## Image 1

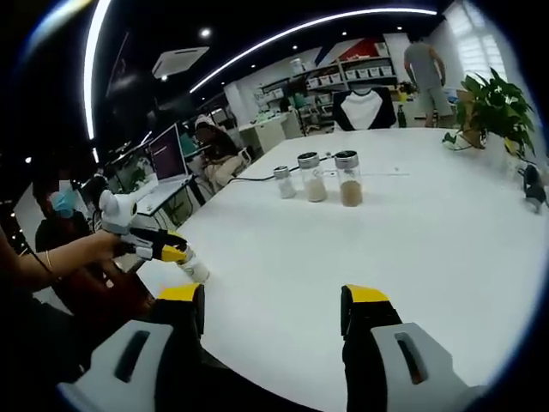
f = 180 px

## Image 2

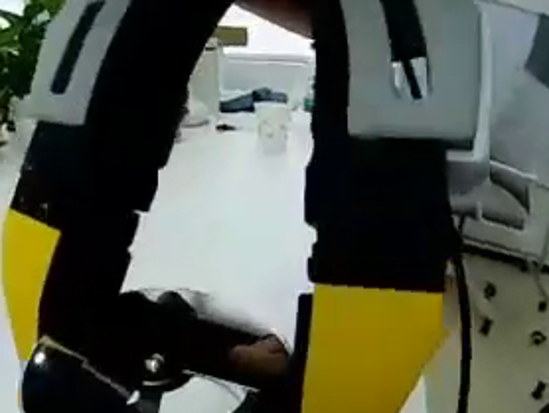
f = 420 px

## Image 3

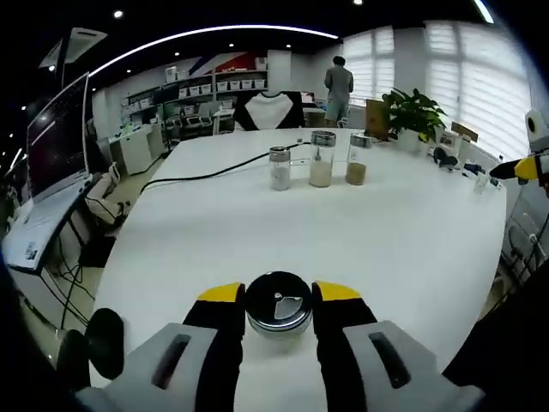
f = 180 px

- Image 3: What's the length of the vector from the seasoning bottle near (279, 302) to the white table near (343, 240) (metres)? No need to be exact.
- About 0.19 meters apart.
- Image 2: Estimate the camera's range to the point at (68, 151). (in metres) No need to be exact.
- Roughly 0.08 meters from the viewpoint.
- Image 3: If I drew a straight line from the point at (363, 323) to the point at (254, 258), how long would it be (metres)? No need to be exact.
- About 0.19 meters, straight-line.
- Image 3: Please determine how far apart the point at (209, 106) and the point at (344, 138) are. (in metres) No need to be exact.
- Estimated: 3.81 meters.
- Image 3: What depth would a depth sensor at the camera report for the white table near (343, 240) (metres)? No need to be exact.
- I'd estimate 0.26 meters.
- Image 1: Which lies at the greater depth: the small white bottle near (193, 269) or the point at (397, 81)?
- The more distant is the point at (397, 81).
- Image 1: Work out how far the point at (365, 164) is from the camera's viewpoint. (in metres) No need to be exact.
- Its depth is about 0.56 meters.
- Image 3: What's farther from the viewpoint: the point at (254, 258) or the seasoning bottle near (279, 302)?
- The point at (254, 258), it's more distant.
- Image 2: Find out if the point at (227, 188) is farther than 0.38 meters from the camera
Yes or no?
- yes
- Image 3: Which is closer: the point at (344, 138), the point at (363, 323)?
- That would be the point at (363, 323).
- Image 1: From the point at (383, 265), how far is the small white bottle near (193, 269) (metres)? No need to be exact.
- Around 0.36 meters, point to point.
